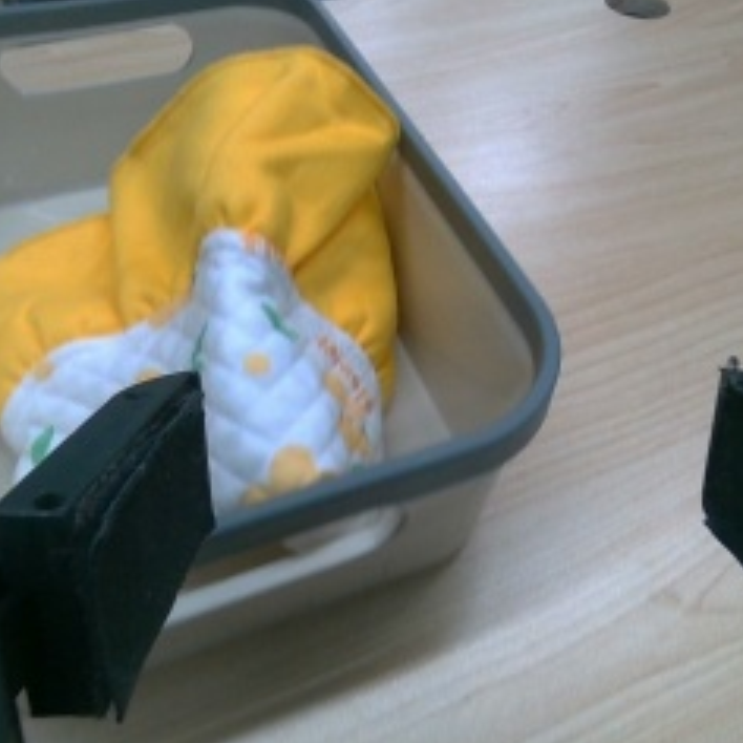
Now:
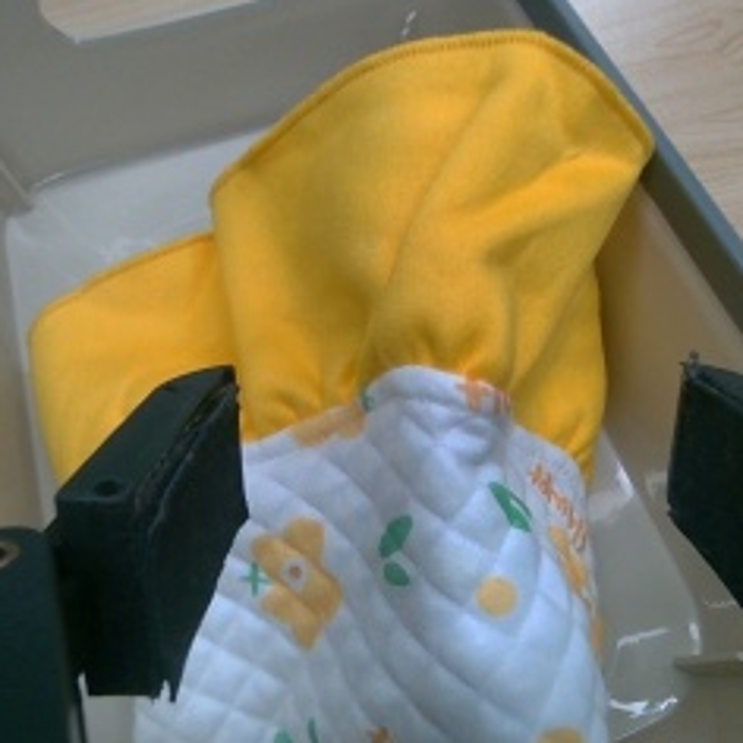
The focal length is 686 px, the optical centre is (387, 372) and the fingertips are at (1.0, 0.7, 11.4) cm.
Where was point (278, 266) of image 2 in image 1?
[150, 216]
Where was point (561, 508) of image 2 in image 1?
[345, 373]
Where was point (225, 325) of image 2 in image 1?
[111, 264]
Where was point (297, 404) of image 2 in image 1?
[154, 301]
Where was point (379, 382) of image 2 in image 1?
[198, 254]
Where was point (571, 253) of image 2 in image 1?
[336, 182]
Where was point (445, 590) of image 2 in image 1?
[222, 361]
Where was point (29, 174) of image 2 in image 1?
out of view
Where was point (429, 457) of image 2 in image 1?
[221, 285]
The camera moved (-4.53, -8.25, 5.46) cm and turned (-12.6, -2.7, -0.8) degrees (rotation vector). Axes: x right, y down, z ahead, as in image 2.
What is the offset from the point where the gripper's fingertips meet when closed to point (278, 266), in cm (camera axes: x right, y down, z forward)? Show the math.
In image 1: (150, 216)
Lens distortion: small
Corrected for the turn = (150, 216) rotated by (12.6, 2.7, 0.8) degrees = (172, 47)
Shift in y = 47 - 266 = -219 px
Pixels from centre = 47 - 372 = -325 px
Depth = (focal length * move down - pixels from centre * move ahead) / shift = (686 * (-8.25) - (-325) * 5.46) / (-219) = (-5659.5 - (-1774.5)) / (-219) = -3885 / (-219) = 17.7 cm
Right of the camera = (x - centre x) * depth / focal length = (278 - 387) * 17.7 / 686 = -2.8 cm
Down from the camera = (y - centre y) * depth / focal length = (266 - 372) * 17.7 / 686 = -2.7 cm
Offset = (right, down, depth) - fingertips = (-2.8, -2.7, 17.7) - (1.0, 0.7, 11.4) = (-3.8, -3.4, 6.3) cm
Is that point where the fingertips would close? no
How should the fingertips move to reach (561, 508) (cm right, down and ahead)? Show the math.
In image 1: (345, 373)
Lens distortion: small
Corrected for the turn = (345, 373) rotated by (12.6, 2.7, 0.8) degrees = (378, 219)
Shift in y = 219 - 508 = -289 px
Pixels from centre = 219 - 372 = -153 px
Depth = (focal length * move down - pixels from centre * move ahead) / shift = (686 * (-8.25) - (-153) * 5.46) / (-289) = (-5659.5 - (-835.38)) / (-289) = -4824.12 / (-289) = 16.7 cm
Right of the camera = (x - centre x) * depth / focal length = (561 - 387) * 16.7 / 686 = 4.2 cm
Down from the camera = (y - centre y) * depth / focal length = (508 - 372) * 16.7 / 686 = 3.3 cm
Offset = (right, down, depth) - fingertips = (4.2, 3.3, 16.7) - (1.0, 0.7, 11.4) = (3.2, 2.6, 5.3) cm
Is that point where the fingertips would close? no
